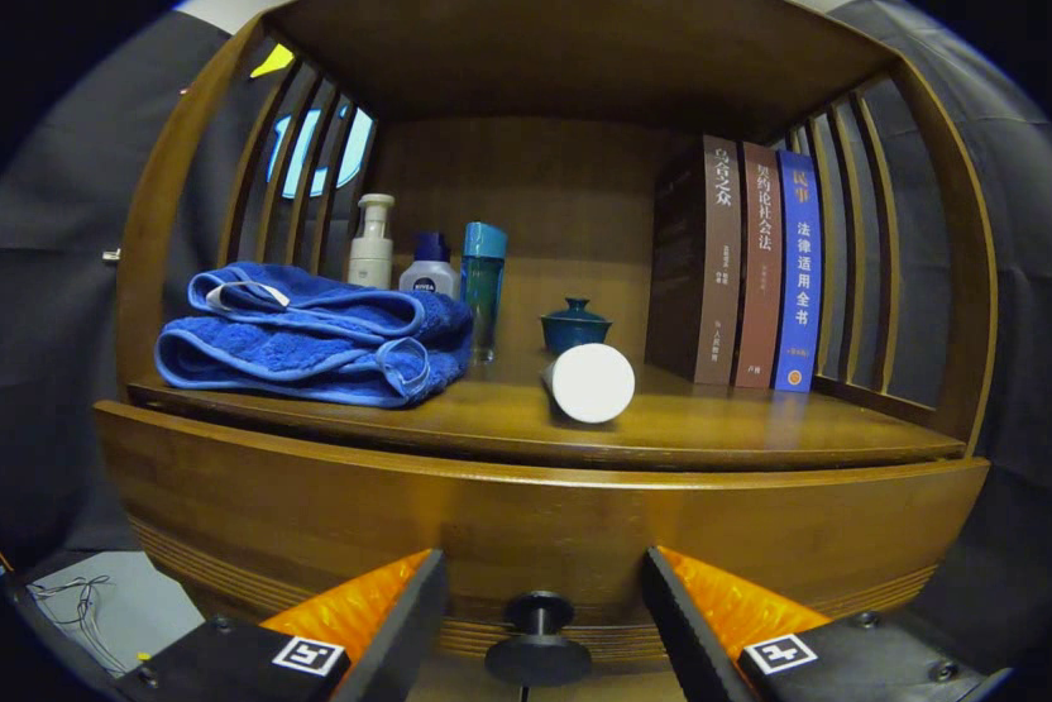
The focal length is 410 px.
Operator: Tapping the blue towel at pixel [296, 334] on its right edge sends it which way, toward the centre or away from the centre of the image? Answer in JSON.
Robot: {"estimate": "away from the centre"}
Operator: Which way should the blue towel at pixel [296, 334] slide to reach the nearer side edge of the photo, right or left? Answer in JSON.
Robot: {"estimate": "left"}
